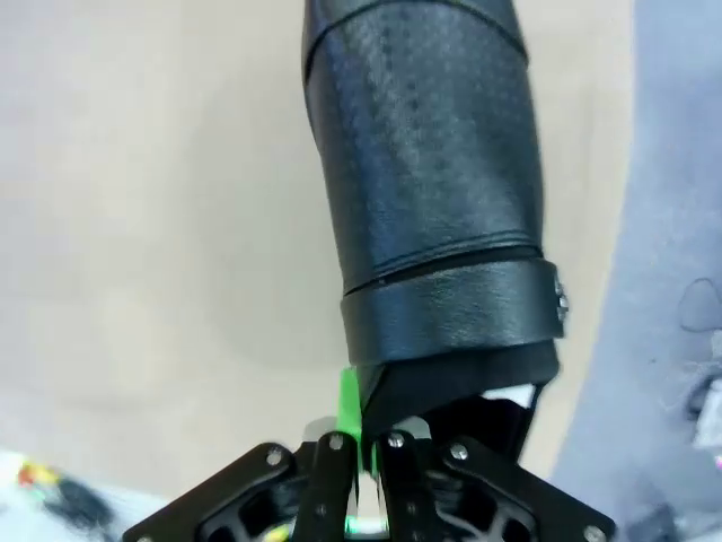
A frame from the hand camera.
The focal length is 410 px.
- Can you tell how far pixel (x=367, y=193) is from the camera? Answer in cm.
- Around 10.4 centimetres.
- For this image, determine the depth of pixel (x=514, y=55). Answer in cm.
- Around 9.8 centimetres.
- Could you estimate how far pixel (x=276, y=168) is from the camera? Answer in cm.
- Around 22.9 centimetres.
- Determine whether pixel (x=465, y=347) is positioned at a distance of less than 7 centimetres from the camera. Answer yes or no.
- No.
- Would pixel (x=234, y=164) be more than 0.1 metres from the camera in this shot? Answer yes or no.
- Yes.
